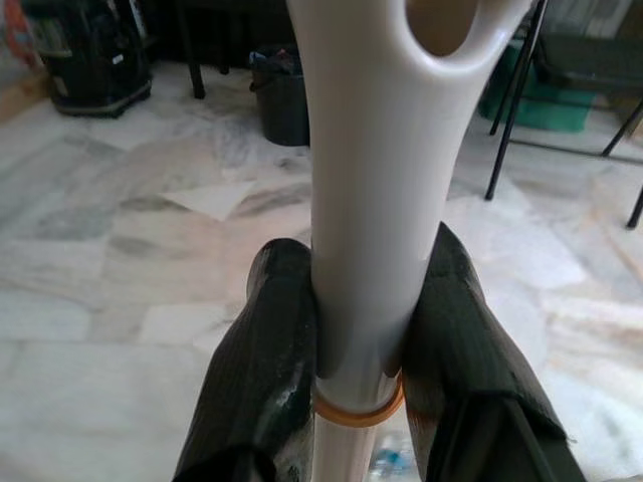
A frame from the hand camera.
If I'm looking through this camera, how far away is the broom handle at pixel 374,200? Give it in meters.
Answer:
0.058 m.
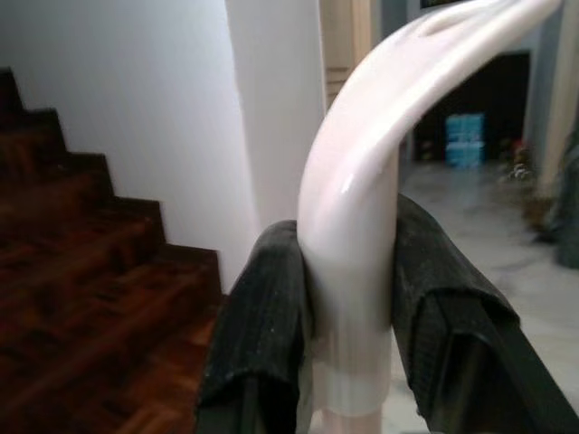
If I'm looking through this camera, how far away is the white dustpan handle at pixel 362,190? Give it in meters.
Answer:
0.064 m.
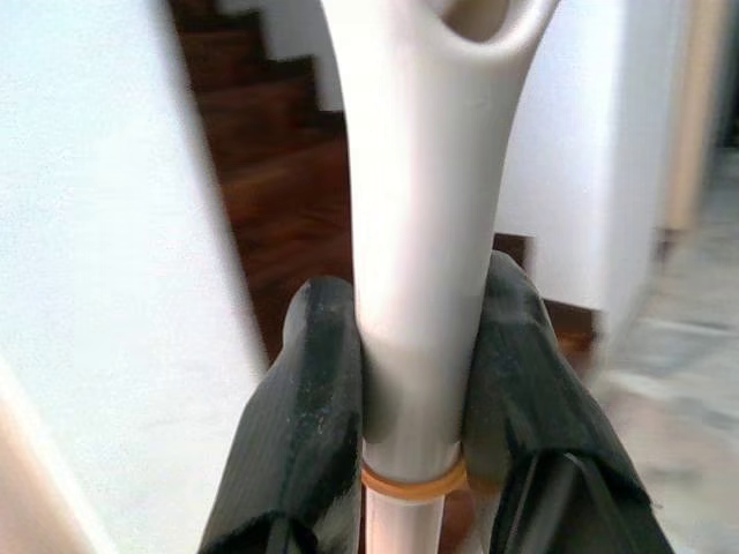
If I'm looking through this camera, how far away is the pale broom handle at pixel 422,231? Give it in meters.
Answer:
0.062 m.
